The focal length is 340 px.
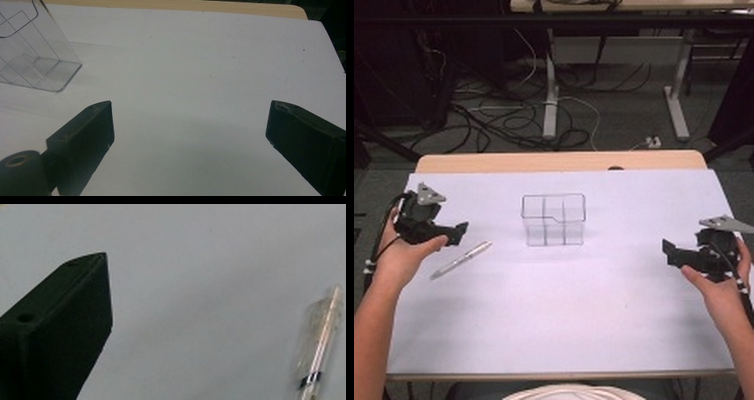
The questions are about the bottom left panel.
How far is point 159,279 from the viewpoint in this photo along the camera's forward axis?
0.239 metres

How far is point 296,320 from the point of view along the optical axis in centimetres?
20.0

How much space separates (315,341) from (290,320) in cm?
1.9

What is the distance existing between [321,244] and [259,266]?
4.4 centimetres

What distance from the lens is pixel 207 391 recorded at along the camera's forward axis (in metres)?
0.201

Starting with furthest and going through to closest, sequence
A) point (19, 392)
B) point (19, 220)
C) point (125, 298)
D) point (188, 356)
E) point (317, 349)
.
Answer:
point (19, 220), point (125, 298), point (188, 356), point (317, 349), point (19, 392)

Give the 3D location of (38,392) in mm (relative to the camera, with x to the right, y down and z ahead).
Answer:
(-27, 18, 76)

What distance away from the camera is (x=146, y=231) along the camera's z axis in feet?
0.848

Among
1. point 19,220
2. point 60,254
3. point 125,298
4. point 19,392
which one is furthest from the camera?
point 19,220

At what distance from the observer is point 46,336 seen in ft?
0.245

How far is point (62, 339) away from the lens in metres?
0.081

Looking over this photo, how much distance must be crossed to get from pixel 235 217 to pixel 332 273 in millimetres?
80

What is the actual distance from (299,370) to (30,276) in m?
0.206

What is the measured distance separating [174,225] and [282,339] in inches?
4.56

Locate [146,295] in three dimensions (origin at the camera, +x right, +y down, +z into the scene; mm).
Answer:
(-17, -5, 237)

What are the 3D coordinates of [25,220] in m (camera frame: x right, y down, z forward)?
(-0.123, -0.069, 0.298)

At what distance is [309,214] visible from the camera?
0.223 m

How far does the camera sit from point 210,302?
0.727 ft

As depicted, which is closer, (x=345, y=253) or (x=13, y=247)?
(x=345, y=253)

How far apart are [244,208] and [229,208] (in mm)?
12

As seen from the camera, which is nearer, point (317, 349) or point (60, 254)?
point (317, 349)

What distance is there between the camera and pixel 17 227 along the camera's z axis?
298 mm

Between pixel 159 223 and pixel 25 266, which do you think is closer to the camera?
pixel 159 223
